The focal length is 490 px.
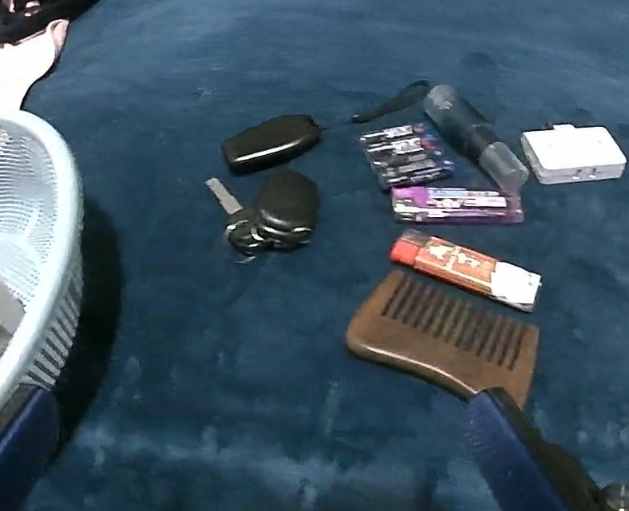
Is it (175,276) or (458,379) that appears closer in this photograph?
(458,379)

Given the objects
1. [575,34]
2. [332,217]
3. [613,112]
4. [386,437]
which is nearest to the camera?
[386,437]

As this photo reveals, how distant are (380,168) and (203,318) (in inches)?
5.44

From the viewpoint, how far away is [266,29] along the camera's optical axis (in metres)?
0.42

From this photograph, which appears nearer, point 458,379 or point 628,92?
point 458,379

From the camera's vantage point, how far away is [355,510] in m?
0.20

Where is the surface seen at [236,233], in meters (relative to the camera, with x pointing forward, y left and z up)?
(0.281, 0.045, 0.013)

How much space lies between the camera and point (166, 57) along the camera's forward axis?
0.41 meters

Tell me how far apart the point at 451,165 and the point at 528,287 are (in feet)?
0.31

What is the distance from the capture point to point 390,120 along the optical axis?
0.33 meters

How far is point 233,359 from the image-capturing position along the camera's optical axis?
0.24 m

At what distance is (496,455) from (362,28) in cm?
39.5

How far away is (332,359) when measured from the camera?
0.784 ft

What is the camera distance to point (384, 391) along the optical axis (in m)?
0.23

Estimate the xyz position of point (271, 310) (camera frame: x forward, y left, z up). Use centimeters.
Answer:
(25.8, 2.2, -2.9)

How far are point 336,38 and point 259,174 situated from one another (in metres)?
0.17

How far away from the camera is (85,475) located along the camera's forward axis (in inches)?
8.29

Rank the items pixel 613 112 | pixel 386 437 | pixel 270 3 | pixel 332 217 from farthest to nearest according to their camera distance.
1. pixel 270 3
2. pixel 613 112
3. pixel 332 217
4. pixel 386 437

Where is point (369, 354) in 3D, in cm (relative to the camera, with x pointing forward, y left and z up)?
(23.5, -2.7, -4.8)

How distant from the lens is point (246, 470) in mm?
210

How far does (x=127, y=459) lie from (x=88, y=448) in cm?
2.3

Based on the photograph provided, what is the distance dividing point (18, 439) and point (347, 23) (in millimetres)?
424
